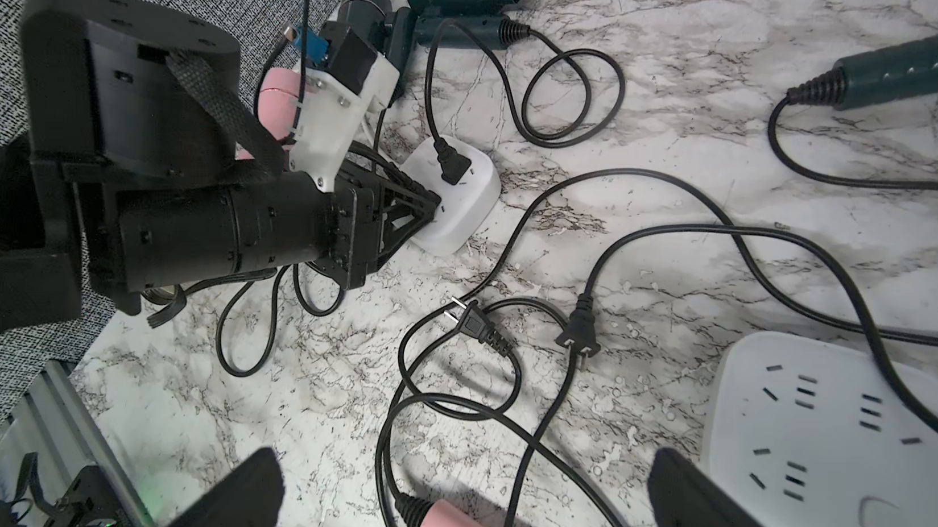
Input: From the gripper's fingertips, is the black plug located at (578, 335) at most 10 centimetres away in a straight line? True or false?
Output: False
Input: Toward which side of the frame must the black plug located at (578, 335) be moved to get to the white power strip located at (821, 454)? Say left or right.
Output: Right
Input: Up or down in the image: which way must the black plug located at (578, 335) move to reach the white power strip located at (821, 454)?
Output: Down
